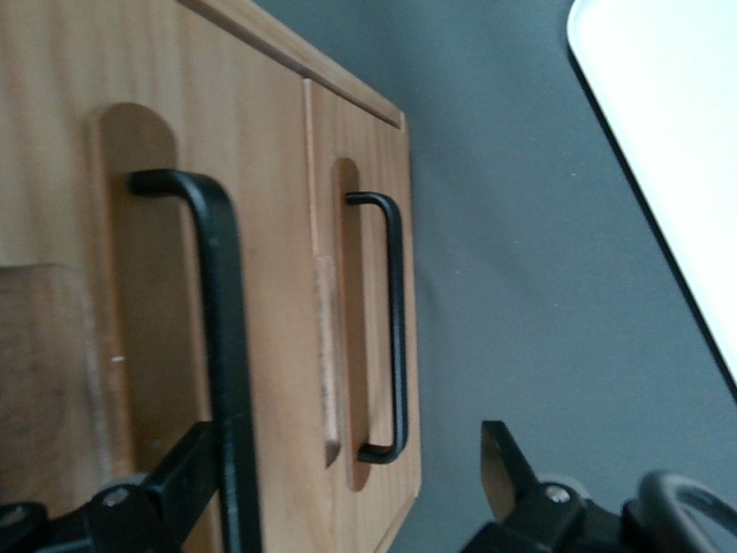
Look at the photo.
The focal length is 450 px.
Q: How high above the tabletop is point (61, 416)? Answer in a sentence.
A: Its height is 307 millimeters.
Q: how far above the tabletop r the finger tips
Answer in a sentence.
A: I'd estimate 244 millimeters.
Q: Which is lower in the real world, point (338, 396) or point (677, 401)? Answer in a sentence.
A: It's point (677, 401).
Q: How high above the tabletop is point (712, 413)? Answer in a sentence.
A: It's 0 millimeters up.
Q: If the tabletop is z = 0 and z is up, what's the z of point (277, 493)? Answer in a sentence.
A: Its height is 220 millimeters.
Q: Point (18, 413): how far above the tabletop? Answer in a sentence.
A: Its height is 316 millimeters.
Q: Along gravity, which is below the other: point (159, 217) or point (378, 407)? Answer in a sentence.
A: It's point (378, 407).
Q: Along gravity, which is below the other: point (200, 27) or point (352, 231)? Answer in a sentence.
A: Point (352, 231) is lower.
